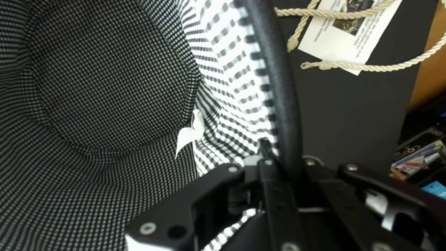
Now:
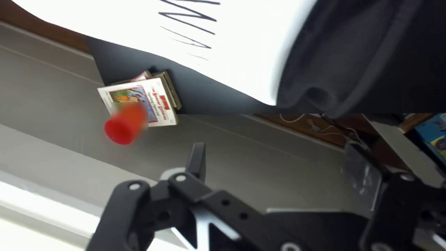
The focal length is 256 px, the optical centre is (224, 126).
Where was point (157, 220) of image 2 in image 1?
on the gripper
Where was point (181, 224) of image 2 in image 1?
on the gripper
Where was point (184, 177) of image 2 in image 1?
on the gripper
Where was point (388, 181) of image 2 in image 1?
on the gripper
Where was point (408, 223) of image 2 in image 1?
on the gripper
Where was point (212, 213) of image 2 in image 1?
on the gripper
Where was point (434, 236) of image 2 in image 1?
on the gripper
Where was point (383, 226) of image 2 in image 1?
on the gripper
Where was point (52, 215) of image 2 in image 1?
out of view
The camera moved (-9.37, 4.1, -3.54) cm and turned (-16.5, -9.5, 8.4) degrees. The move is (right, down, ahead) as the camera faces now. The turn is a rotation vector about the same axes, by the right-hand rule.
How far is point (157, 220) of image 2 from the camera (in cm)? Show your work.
In image 1: it moves with the camera, so can't triangulate
Depth by eye ≈ 11.4 cm
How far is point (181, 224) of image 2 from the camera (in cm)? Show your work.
In image 1: it moves with the camera, so can't triangulate
Depth by eye ≈ 11.6 cm
